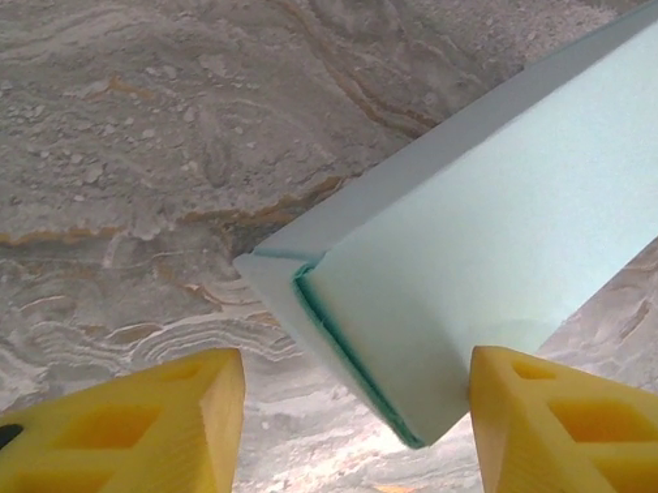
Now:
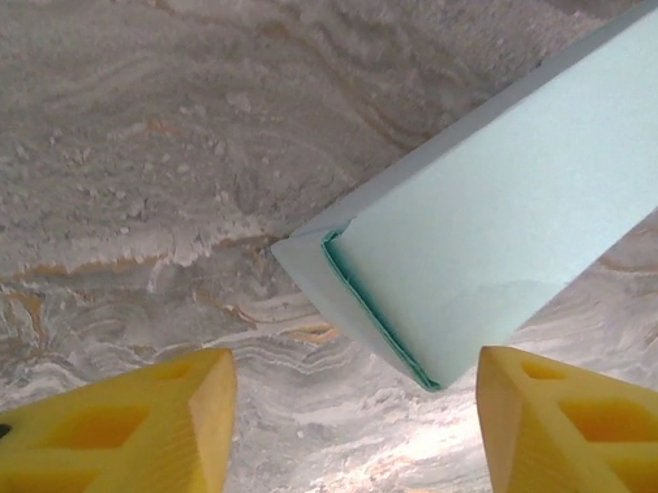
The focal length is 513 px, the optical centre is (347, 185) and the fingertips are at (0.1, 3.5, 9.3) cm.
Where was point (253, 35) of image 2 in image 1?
out of view
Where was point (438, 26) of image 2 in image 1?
[427, 1]
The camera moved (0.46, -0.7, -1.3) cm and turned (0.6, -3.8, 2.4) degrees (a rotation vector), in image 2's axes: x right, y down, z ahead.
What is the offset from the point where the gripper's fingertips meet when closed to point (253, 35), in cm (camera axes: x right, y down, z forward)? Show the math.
Match in image 1: out of view, so can't triangulate
Depth by eye ≈ 21.0 cm
Right of the camera = (x - centre x) · depth / focal length = (253 - 347) · 21.0 / 513 = -3.8 cm
Down from the camera = (y - centre y) · depth / focal length = (35 - 185) · 21.0 / 513 = -6.1 cm
From the fingertips = (right, down, depth) - fingertips = (-3.8, -6.1, 21.0) - (0.1, 3.5, 9.3) = (-3.9, -9.6, 11.7) cm
Between the fingers? no
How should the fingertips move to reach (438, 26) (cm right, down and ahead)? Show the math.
Match in image 1: (427, 1)
Lens distortion: small
With the camera's turn undone = (427, 1) rotated by (-0.6, 3.8, -2.4) degrees = (454, 1)
Disparity in y = 1 - 26 = -25 px
Pixels from centre = 1 - 185 = -184 px
Depth = (focal length · move down - pixels from centre · move ahead) / disparity = (513 · (-0.7) - (-184) · (-1.3)) / (-25) = (-359.1 - 239.2) / (-25) = -598.3 / (-25) = 23.9 cm
Right of the camera = (x - centre x) · depth / focal length = (438 - 347) · 23.9 / 513 = 4.2 cm
Down from the camera = (y - centre y) · depth / focal length = (26 - 185) · 23.9 / 513 = -7.4 cm
From the fingertips = (right, down, depth) - fingertips = (4.2, -7.4, 23.9) - (0.1, 3.5, 9.3) = (4.1, -10.9, 14.6) cm
Between the fingers? no
